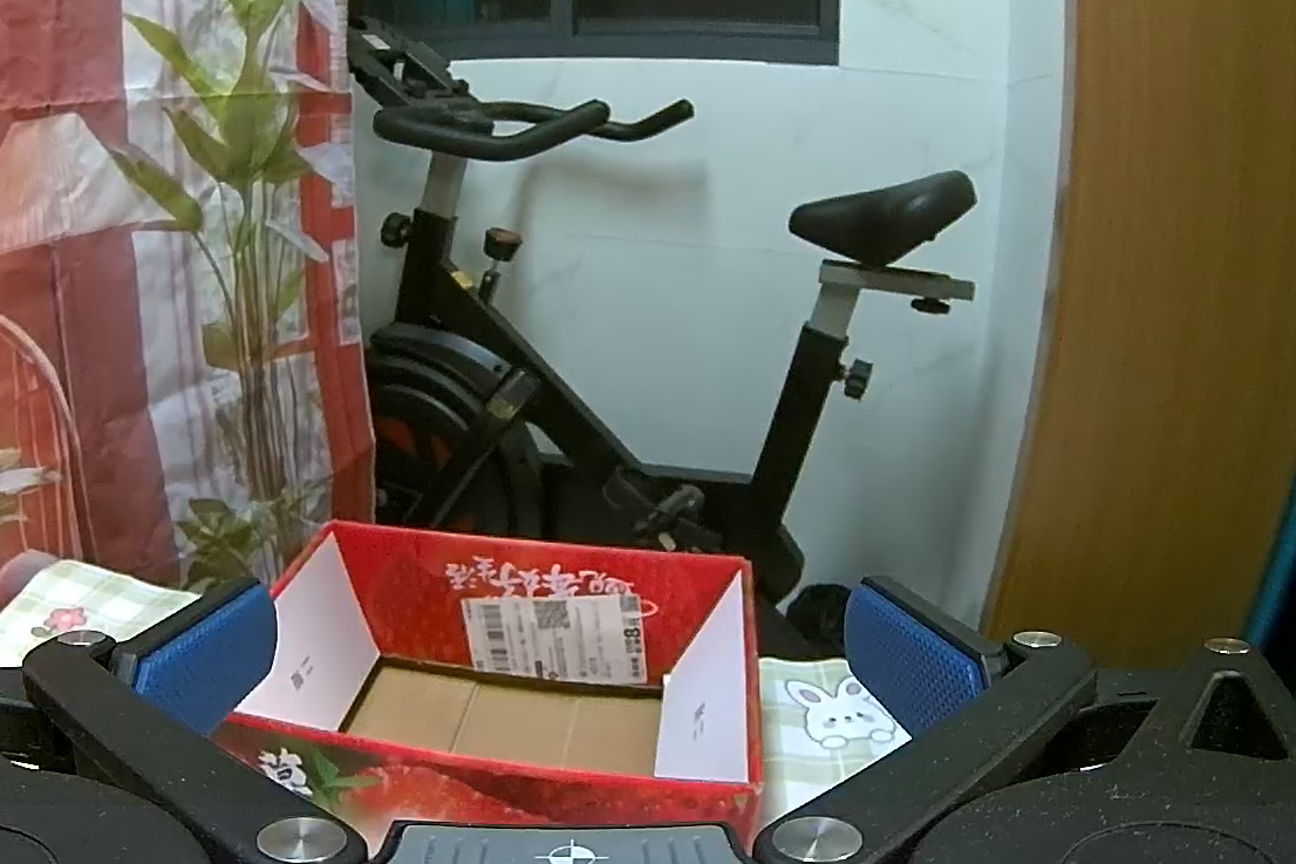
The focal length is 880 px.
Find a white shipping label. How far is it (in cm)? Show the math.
Pixel: (515, 634)
Endpoints: (468, 638), (642, 638)
Size in the image = 642 - 468 = 174 px
True size ≈ 13.1 cm
Depth = focal length · true size / size in the image = 880 · 13.1 / 174 = 66.3 cm
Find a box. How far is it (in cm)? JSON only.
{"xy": [449, 677], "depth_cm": 64.8}
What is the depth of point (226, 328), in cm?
99.8
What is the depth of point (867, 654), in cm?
11.3
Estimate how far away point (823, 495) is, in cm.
148.1
